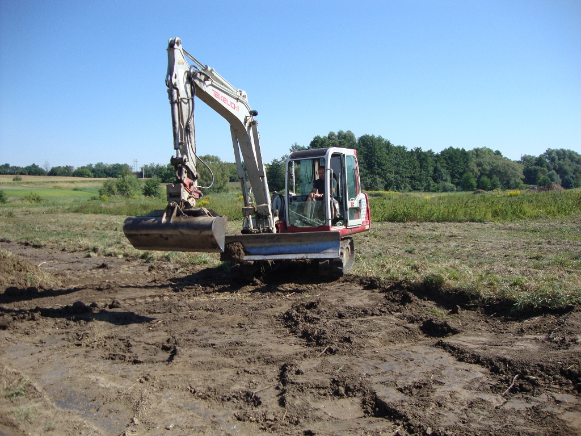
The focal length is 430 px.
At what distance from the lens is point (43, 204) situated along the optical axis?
37.0 meters

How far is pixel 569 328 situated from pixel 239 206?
65.2 ft

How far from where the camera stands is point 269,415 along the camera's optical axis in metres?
3.38

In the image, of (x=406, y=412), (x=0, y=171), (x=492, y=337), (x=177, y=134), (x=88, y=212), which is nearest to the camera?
(x=406, y=412)

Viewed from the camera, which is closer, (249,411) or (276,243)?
(249,411)

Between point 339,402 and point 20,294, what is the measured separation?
235 inches

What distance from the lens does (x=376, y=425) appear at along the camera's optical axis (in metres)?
3.24

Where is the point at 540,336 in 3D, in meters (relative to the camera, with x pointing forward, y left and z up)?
(4.82, -2.80, -1.33)

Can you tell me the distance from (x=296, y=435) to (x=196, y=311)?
342cm

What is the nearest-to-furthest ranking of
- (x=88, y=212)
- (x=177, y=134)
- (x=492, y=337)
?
1. (x=492, y=337)
2. (x=177, y=134)
3. (x=88, y=212)

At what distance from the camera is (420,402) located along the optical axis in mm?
3512

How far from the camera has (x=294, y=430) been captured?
3.20 meters

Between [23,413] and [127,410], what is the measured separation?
0.78 meters

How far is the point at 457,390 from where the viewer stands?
371cm

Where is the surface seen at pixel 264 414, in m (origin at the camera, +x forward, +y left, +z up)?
(3.40, 0.21, -1.55)

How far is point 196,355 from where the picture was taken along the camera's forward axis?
462 cm

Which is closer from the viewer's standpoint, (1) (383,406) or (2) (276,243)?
(1) (383,406)

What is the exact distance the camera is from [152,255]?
10.8 m

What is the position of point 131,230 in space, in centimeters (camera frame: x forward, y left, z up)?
(550, 203, -16)

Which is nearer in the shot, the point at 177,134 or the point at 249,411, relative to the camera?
the point at 249,411

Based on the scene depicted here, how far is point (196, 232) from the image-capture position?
5375 millimetres

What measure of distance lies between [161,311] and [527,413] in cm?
472

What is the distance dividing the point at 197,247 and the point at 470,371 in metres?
3.40
